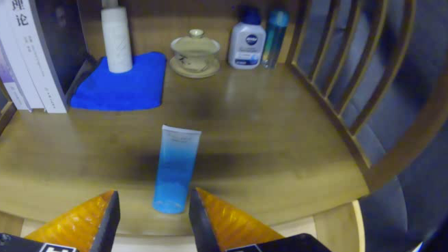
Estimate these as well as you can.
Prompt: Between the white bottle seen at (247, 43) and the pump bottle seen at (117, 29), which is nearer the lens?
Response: the pump bottle

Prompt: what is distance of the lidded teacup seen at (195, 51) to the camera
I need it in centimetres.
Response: 31.8 centimetres

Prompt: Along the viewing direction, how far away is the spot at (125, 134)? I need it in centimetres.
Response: 25.3 centimetres

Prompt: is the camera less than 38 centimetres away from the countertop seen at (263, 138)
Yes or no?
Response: yes

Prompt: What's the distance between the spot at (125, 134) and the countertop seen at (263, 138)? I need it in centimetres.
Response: 17.7 centimetres

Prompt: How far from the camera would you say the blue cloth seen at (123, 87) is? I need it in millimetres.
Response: 291 millimetres

